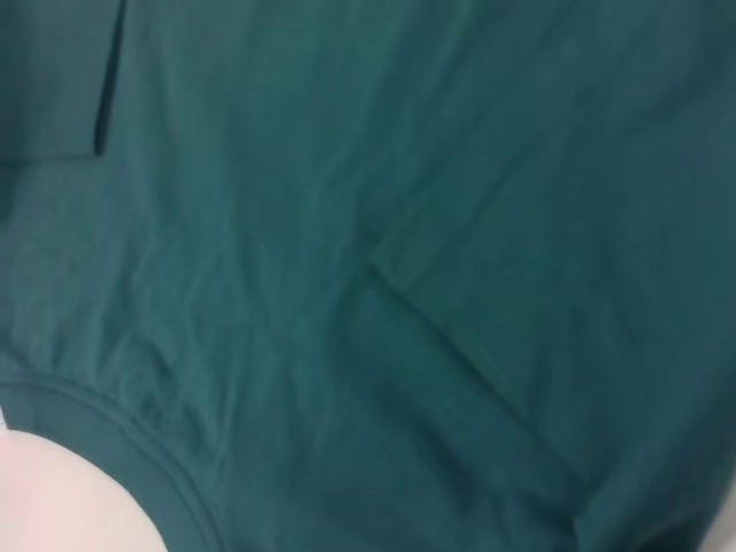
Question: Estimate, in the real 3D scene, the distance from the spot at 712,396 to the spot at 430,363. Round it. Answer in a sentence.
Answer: The estimated distance from the spot at 430,363 to the spot at 712,396 is 8 cm.

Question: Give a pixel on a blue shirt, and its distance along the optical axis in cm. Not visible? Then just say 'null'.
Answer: 346,230, 25 cm

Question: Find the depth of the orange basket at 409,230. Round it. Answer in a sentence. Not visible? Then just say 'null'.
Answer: null

